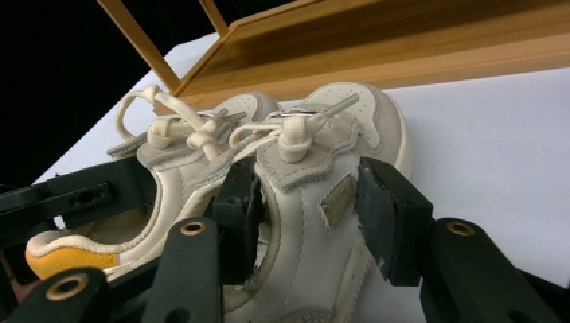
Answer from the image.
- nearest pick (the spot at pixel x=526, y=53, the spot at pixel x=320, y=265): the spot at pixel x=320, y=265
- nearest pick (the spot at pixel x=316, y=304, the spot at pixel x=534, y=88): the spot at pixel x=316, y=304
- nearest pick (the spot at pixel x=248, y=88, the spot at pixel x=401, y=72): the spot at pixel x=401, y=72
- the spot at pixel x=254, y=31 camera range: 41.8 cm
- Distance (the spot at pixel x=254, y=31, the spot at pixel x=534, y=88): 34.5 cm
